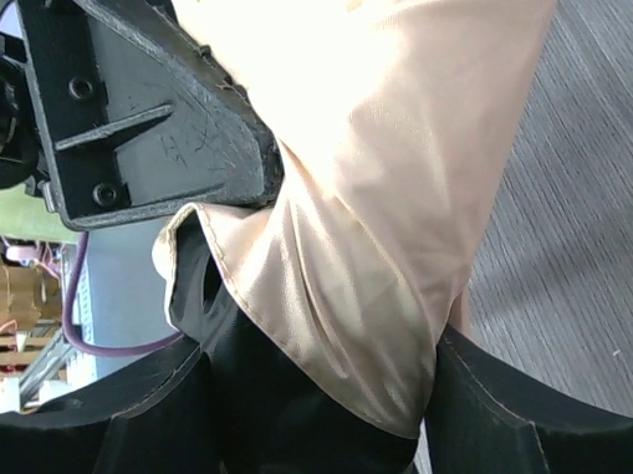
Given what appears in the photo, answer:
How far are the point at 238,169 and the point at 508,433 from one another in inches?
2.65

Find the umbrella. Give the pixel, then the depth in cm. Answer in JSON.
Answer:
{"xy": [361, 209], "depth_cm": 8.6}

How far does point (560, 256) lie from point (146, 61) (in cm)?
21.8

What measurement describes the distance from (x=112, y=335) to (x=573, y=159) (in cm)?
62.1

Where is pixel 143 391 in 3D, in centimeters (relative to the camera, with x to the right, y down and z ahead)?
(-2.9, 2.6, 8.2)

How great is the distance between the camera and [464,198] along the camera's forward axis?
92 mm

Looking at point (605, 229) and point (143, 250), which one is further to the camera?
point (143, 250)

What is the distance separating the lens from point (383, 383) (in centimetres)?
10.0

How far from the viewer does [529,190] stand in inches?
10.41

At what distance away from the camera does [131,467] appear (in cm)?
6.7

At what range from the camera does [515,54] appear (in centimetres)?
9.2

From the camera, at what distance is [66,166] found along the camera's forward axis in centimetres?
13.6

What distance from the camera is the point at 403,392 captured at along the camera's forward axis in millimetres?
102

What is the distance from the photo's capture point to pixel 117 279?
2.246 ft

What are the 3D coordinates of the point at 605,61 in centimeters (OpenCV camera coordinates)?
(14.7, -8.9, 24.3)

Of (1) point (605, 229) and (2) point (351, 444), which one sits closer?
(2) point (351, 444)

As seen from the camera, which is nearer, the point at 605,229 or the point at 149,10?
the point at 149,10
